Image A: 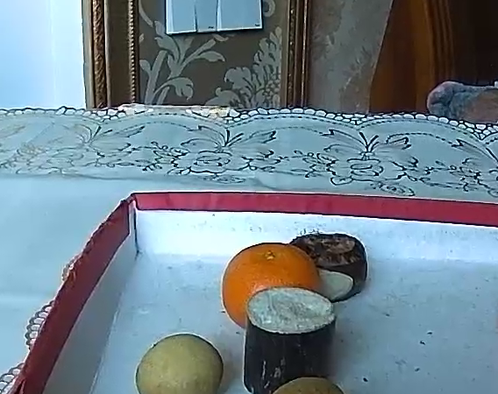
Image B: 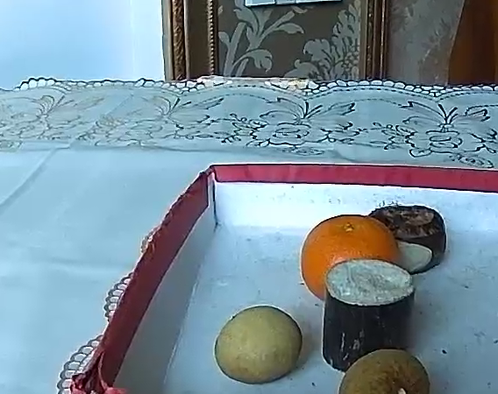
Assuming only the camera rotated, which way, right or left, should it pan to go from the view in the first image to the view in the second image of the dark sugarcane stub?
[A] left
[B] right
[A]
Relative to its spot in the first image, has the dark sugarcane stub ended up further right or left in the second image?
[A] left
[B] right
[B]
